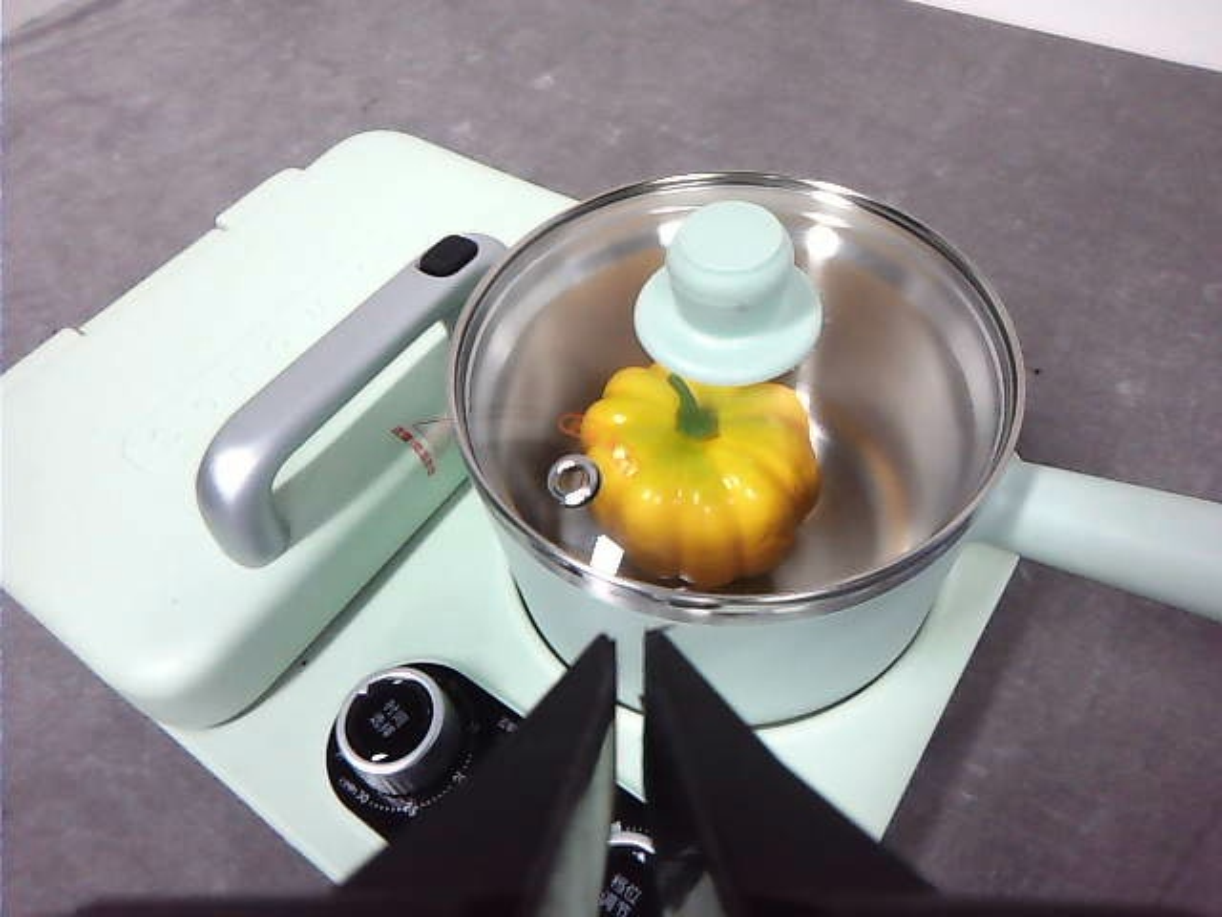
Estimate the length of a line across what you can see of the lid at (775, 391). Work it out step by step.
Physical size ≈ 15.2 cm
Edge pixels: (453, 403), (1020, 382)
Size in the image = sqrt((1020 - 453)^2 + (403 - 382)^2) = 567 px
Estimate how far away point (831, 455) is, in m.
0.283
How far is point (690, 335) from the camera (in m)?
0.218
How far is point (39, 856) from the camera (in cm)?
31.5
